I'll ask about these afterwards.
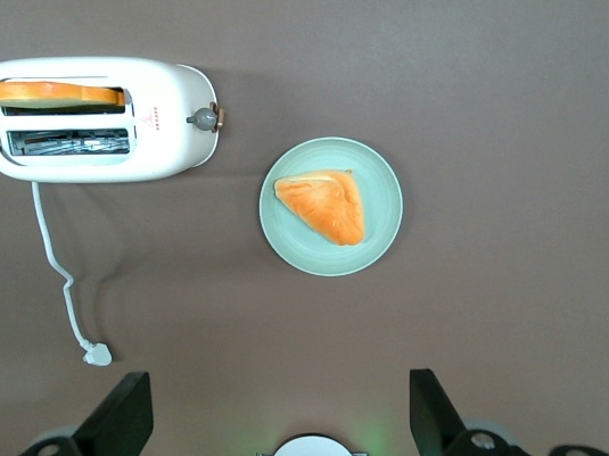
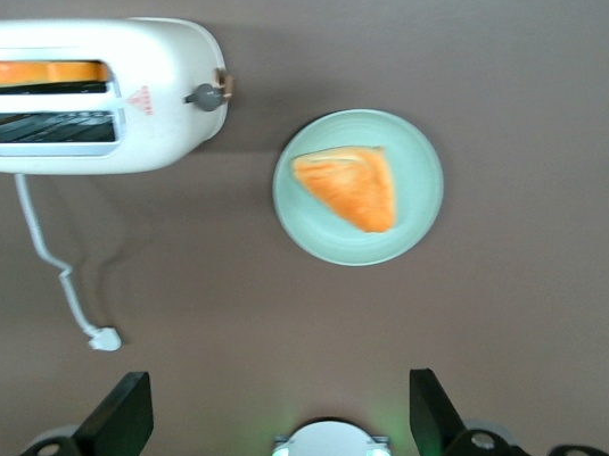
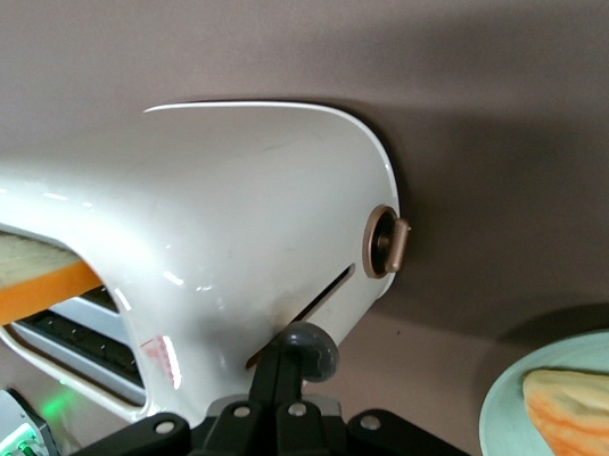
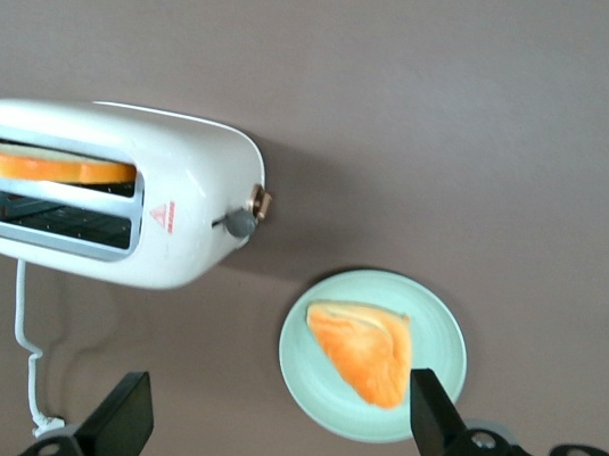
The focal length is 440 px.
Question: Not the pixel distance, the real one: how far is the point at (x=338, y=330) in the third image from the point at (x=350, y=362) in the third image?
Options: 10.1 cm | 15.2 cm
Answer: 15.2 cm

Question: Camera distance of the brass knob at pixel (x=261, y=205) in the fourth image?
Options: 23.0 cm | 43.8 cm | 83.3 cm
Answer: 43.8 cm

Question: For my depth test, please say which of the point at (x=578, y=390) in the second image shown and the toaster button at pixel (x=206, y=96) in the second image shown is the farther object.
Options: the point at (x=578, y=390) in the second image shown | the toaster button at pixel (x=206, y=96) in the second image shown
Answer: the point at (x=578, y=390) in the second image shown

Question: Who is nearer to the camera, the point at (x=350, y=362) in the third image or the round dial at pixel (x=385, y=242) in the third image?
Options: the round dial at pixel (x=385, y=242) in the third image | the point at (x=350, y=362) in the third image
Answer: the round dial at pixel (x=385, y=242) in the third image

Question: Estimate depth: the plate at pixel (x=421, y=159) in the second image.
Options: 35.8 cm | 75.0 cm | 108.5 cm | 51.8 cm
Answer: 51.8 cm

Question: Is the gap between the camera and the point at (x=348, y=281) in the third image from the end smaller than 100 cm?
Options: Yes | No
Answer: Yes

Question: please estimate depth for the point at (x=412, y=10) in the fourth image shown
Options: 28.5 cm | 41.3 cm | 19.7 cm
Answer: 41.3 cm

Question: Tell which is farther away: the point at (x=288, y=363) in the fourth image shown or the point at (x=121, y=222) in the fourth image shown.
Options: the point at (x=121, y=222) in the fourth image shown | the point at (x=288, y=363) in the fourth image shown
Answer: the point at (x=288, y=363) in the fourth image shown

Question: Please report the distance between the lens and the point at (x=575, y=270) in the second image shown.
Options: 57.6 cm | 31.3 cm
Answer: 57.6 cm

